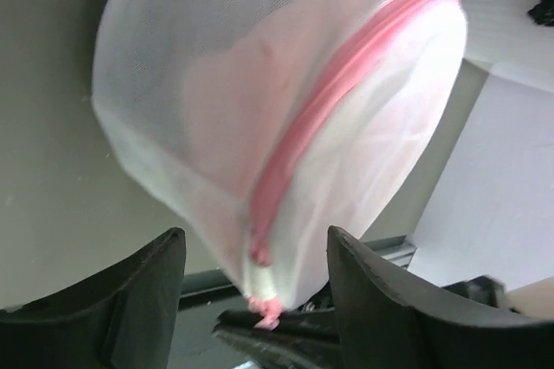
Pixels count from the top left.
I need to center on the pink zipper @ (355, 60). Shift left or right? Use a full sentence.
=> To reach the pink zipper @ (355, 60), the hand has to go right.
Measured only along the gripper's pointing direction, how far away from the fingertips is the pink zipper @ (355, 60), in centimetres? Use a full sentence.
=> Only counting the approach direction, the pink zipper @ (355, 60) is forward of the fingertip plane by 3.5 cm.
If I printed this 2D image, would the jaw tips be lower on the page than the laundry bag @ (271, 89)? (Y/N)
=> Y.
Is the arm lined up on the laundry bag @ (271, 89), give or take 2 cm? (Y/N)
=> N
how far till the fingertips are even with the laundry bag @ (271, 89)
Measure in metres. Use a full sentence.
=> The axial distance from the jaws to the laundry bag @ (271, 89) is 0.039 m.
